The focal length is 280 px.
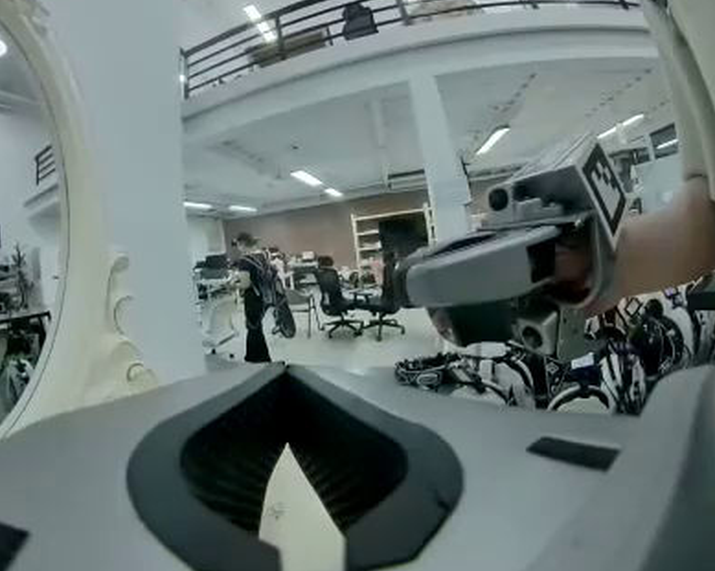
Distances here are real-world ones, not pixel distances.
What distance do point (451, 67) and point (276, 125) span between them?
182.1 centimetres

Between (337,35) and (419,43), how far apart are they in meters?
0.874

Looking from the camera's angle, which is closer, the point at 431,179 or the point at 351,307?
the point at 431,179

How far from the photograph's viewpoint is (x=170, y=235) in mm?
466

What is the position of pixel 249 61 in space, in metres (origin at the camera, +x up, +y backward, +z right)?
(2.382, -2.170, -1.069)

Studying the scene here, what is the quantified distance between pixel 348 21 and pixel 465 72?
4.466 feet

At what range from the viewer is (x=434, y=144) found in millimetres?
2070

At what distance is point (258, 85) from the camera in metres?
2.007

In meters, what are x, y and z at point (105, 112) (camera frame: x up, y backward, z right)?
(0.258, -0.261, -0.388)

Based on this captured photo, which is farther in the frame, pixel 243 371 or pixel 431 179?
pixel 431 179

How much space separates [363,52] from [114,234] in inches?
99.96

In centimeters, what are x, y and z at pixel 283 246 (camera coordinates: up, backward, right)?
(67.5, -483.9, -131.1)

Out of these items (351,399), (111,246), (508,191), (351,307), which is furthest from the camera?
(351,307)

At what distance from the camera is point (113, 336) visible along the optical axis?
30.7cm

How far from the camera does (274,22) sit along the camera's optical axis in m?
2.066

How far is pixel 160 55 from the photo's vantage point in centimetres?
37.2

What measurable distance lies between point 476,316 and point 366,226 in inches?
190.01

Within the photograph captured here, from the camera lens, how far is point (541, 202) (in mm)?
181

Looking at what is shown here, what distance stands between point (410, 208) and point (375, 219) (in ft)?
2.157

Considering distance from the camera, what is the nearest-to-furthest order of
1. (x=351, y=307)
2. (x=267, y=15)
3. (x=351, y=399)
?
(x=351, y=399) → (x=267, y=15) → (x=351, y=307)

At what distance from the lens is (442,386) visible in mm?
2046

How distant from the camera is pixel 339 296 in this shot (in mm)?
3930

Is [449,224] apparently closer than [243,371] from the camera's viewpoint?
No
